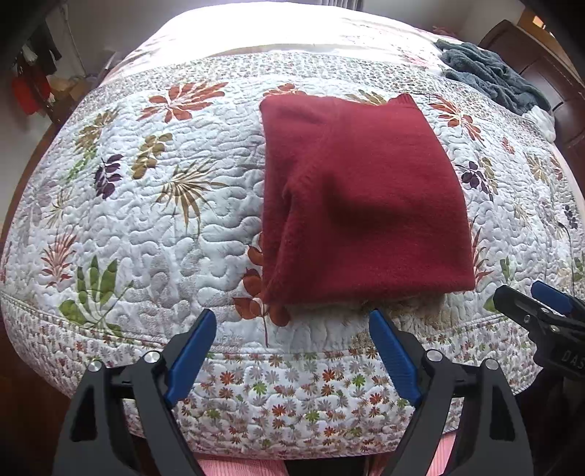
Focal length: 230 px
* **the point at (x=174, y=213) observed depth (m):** 0.233
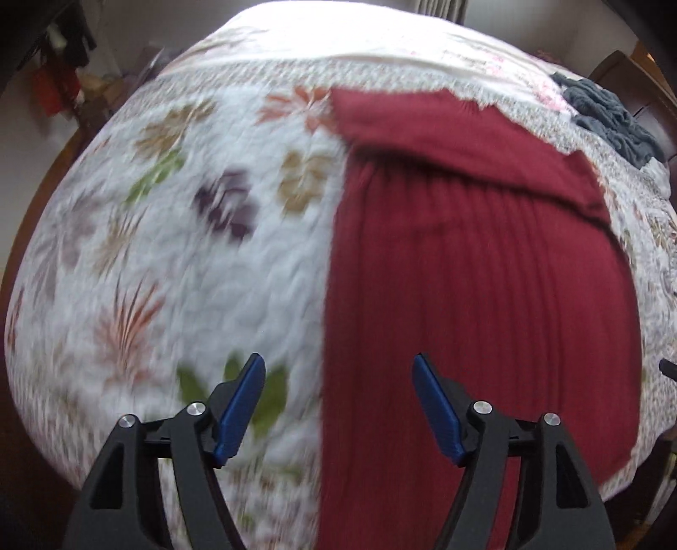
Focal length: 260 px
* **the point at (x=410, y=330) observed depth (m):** 0.176
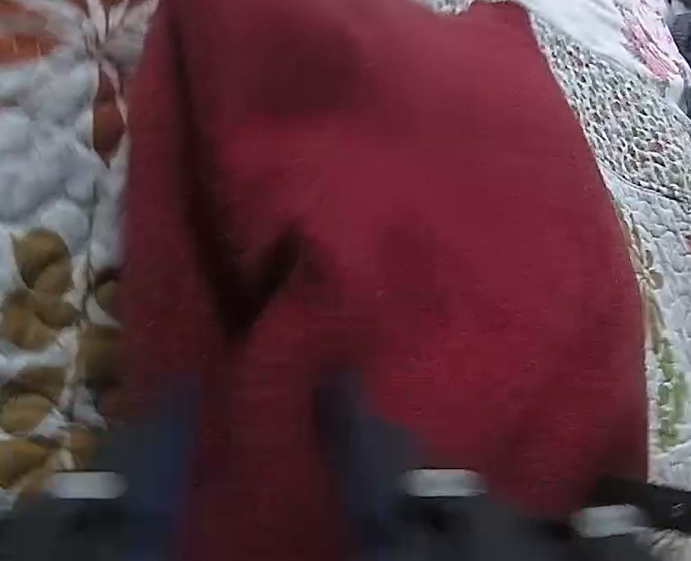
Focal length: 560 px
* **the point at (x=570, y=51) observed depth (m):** 0.512
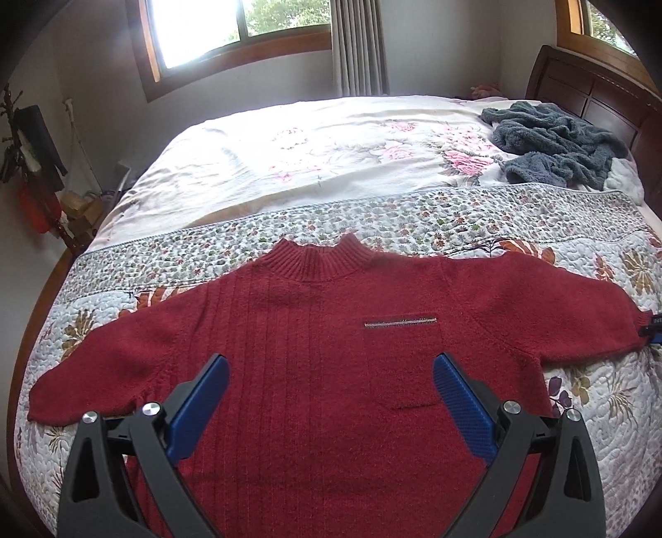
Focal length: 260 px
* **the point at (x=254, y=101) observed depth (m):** 1.368
